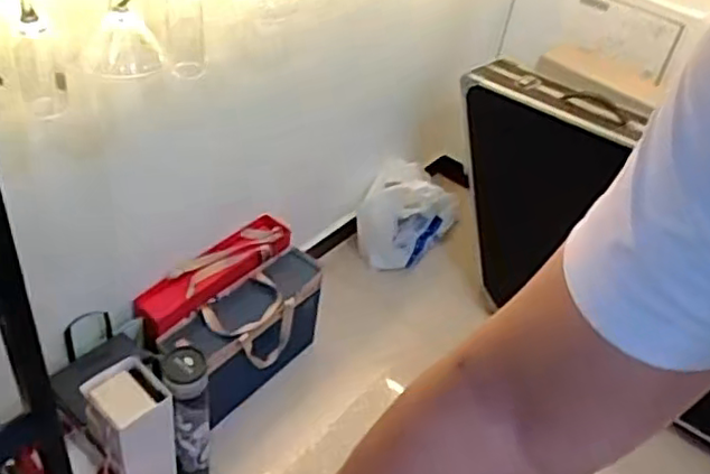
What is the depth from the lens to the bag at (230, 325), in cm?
150.9
